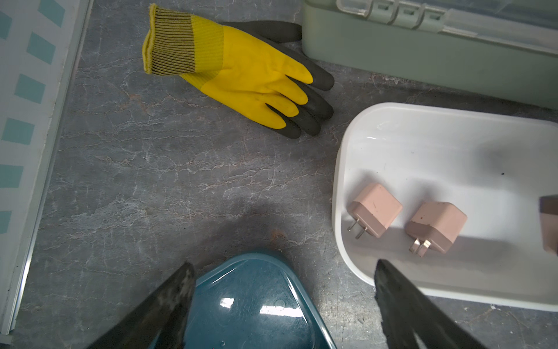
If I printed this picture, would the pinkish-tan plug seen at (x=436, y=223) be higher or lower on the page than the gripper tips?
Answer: In the picture, the pinkish-tan plug seen at (x=436, y=223) appears higher than the gripper tips.
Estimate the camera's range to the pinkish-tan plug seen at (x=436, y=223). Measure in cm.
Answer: Around 20.1 cm.
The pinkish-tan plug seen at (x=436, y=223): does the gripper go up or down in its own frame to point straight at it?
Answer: Go down.
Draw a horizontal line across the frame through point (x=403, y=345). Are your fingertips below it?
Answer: No.
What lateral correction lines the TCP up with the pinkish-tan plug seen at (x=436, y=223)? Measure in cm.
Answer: That's 16.1 cm to the right.
